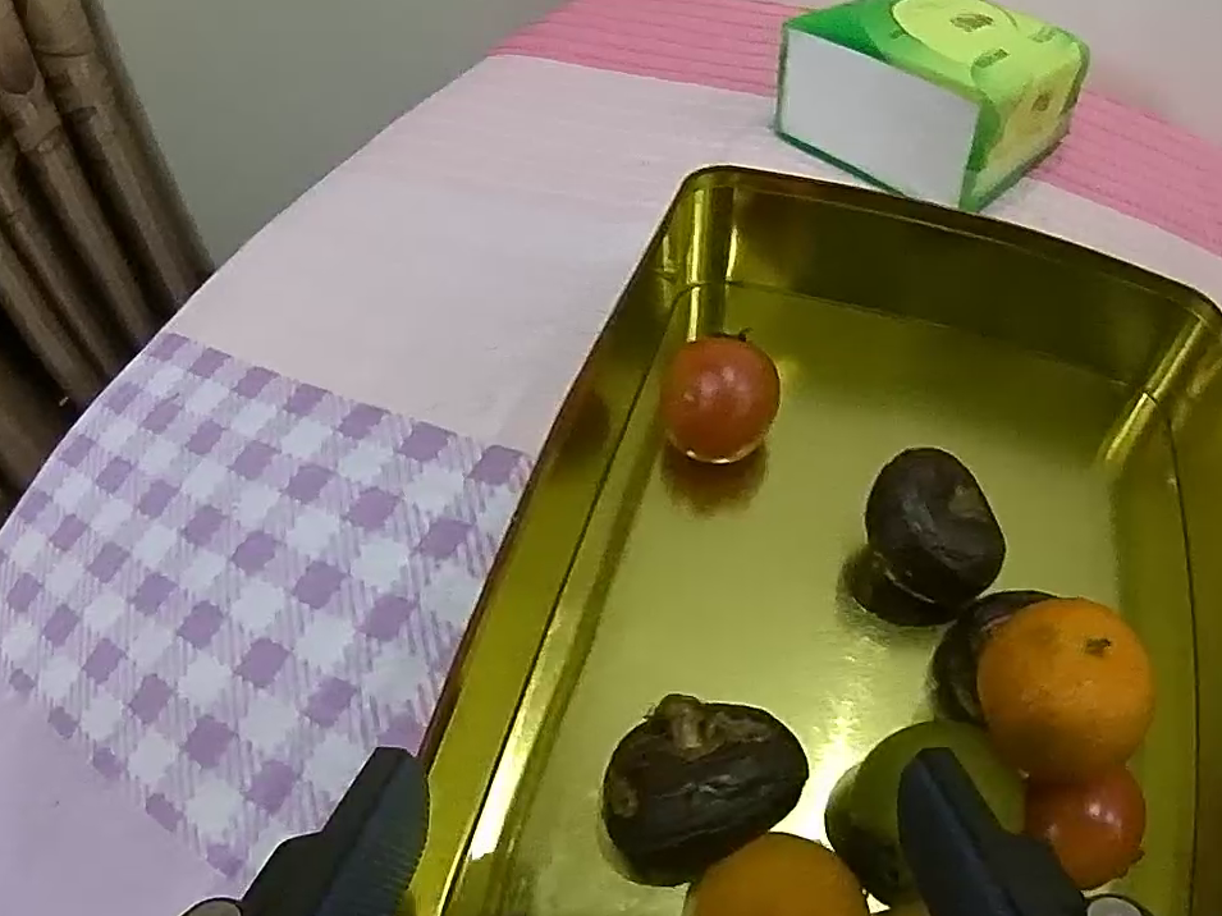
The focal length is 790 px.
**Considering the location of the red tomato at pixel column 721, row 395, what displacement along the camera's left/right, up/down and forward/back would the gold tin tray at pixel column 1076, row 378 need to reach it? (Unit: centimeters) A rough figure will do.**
12 left, 2 down, 4 back

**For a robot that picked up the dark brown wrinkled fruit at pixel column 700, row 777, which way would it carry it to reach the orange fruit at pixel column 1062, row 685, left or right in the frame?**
right

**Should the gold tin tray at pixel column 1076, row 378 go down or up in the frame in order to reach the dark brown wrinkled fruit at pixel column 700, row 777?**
down

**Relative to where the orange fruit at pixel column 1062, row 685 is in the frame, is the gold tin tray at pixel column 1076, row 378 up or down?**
up

